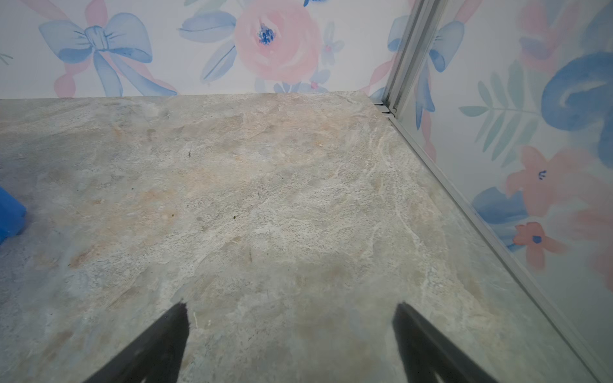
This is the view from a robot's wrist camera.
Relative to the camera, the point at <115, 327> sits at a depth of 6 inches.
Out of the point at <143, 32> and the point at <360, 272>, the one further from the camera is the point at <143, 32>.
Looking through the camera, the point at <491, 156> is about 12 inches away.
Of the pair the point at <551, 217> and the point at <452, 154>, the one farther out is the point at <452, 154>.
The distance from the camera to the point at <179, 331> comes out to 3 inches.
The real-world distance between the point at <179, 331> and the point at <452, 154> is approximately 16 inches.
